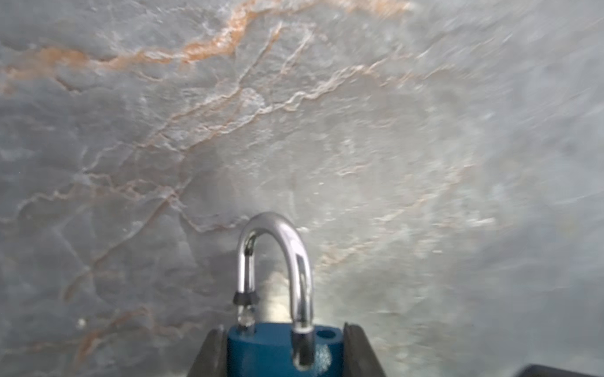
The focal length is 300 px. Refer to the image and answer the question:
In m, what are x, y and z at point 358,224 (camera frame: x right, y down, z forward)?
(0.026, 0.016, 0.145)

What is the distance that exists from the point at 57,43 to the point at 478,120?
0.205 m

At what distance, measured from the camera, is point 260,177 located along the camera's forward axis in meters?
0.122

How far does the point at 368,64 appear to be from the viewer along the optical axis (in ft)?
0.473

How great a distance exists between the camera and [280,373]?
0.265 feet

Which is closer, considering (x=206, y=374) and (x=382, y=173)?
(x=206, y=374)

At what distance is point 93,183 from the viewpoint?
9.4 centimetres

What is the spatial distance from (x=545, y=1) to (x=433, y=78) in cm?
11.9

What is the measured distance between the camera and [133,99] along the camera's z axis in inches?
3.88

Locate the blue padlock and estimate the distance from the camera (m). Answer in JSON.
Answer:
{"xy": [280, 375], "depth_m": 0.081}

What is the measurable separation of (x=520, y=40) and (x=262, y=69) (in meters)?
0.178

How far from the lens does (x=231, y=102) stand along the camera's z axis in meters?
0.115

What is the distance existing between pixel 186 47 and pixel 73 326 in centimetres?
9.8

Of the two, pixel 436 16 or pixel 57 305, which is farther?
pixel 436 16

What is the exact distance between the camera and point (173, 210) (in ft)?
0.350

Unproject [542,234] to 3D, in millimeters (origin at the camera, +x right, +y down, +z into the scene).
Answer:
(162, 29, 217)

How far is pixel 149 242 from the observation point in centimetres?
10.3

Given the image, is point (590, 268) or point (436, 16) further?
point (590, 268)
